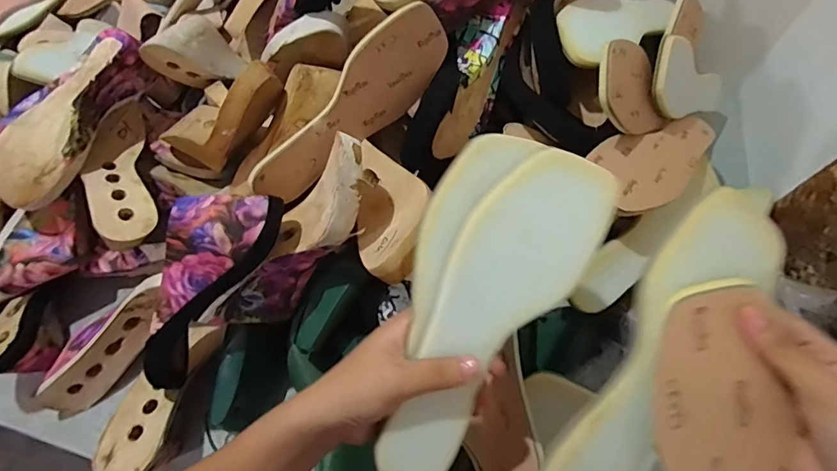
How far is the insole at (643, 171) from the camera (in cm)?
51.3
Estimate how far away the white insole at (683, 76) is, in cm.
56.1
